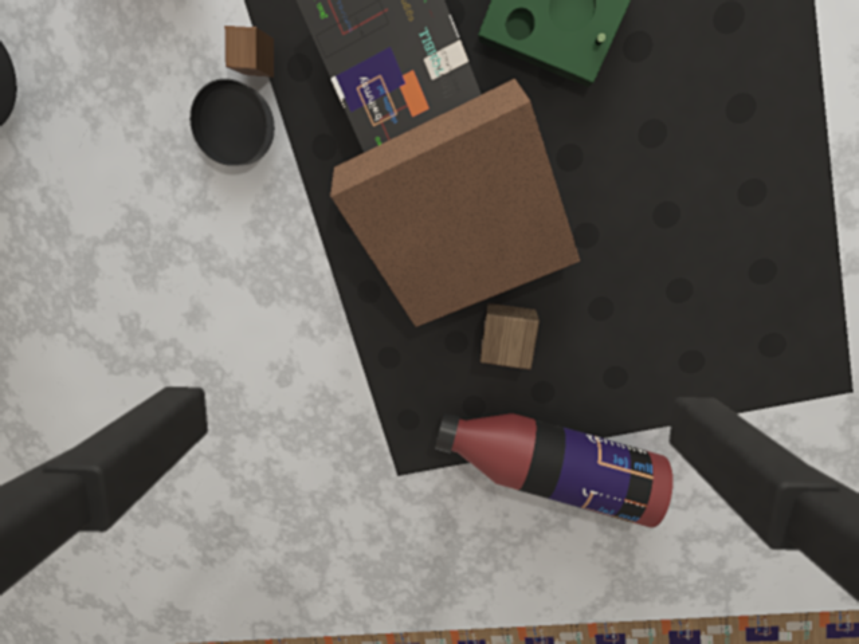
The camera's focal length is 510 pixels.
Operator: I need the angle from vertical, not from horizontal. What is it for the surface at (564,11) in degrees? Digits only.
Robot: 90
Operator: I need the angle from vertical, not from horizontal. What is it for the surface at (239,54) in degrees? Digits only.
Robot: 90
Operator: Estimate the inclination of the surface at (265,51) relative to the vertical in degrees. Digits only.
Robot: 0
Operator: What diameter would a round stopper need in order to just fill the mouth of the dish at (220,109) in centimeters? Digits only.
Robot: 6
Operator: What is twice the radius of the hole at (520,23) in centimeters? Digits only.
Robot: 2
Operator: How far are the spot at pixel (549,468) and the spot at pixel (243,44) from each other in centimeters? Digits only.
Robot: 37
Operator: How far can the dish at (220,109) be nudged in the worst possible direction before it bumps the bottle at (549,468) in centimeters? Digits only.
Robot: 25
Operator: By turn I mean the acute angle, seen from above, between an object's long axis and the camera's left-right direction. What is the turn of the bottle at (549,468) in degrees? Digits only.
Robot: 14
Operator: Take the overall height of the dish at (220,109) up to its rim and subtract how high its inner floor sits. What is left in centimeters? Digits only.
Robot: 1
